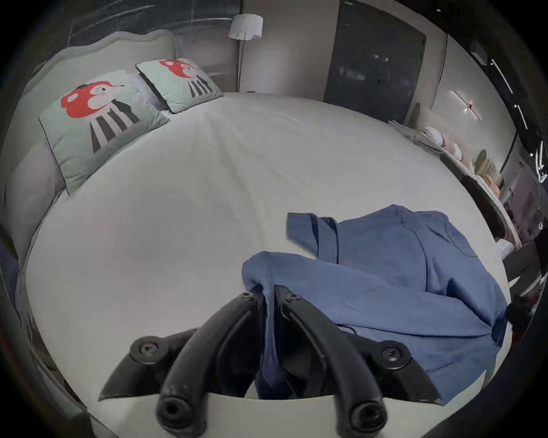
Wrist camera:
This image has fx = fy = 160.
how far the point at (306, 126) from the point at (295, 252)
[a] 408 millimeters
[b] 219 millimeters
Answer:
a
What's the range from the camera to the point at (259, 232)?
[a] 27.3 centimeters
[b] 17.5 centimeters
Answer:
b
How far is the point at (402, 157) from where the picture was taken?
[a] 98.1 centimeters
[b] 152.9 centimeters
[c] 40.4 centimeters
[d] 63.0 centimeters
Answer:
c
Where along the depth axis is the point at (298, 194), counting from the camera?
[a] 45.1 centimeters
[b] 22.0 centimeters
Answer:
b
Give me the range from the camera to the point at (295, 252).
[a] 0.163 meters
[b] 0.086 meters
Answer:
a
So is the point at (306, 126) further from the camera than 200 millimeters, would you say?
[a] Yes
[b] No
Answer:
a
